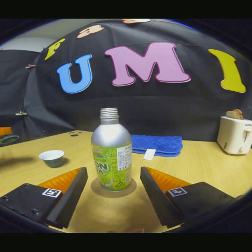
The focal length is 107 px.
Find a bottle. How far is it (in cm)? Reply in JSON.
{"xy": [111, 150], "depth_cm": 14.8}
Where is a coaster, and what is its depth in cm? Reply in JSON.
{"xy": [114, 193], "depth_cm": 17.8}
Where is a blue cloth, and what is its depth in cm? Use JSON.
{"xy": [157, 144], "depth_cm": 37.2}
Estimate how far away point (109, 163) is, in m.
0.154
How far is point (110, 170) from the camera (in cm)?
15.8
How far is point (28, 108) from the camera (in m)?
0.563
